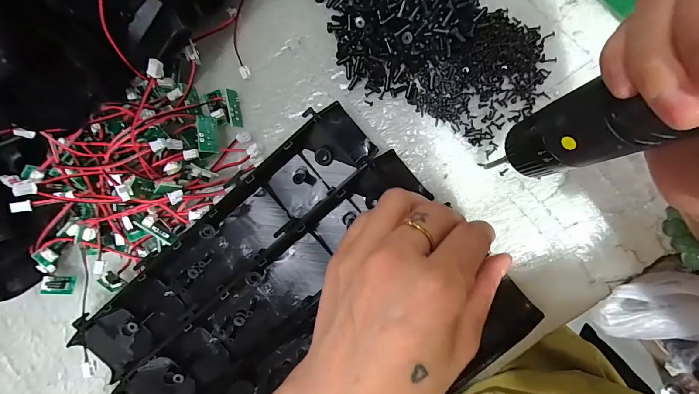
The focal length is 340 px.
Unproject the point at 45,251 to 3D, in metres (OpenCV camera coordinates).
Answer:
(-0.228, 0.041, 0.254)

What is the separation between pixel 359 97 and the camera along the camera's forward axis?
257 mm

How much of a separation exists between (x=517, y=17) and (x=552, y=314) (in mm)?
209

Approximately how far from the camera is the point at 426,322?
5.33 inches

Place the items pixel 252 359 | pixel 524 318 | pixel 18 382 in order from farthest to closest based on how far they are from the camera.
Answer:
pixel 18 382, pixel 252 359, pixel 524 318

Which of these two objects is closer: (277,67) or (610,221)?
(610,221)

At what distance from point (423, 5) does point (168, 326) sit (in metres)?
0.312

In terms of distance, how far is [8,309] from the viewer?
290 millimetres

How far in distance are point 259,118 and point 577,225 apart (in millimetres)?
241

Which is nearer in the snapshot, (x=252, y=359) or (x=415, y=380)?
(x=415, y=380)

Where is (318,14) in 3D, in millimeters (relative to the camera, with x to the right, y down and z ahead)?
(-24, -140, 260)

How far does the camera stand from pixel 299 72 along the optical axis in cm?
26.4

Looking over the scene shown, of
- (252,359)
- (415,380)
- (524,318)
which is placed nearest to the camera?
(415,380)

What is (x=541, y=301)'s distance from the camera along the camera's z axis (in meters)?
0.232

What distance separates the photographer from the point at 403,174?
241mm

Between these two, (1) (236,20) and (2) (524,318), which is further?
(1) (236,20)

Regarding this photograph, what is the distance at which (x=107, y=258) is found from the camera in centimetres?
26.7

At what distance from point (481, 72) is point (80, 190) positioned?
0.992 ft

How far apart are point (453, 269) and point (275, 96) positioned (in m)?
0.195

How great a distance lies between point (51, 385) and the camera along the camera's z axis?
0.289 metres

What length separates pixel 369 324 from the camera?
14.3cm

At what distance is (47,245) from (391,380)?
0.275 m

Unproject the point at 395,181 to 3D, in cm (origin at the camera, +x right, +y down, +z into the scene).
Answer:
(3.3, -1.2, 24.5)
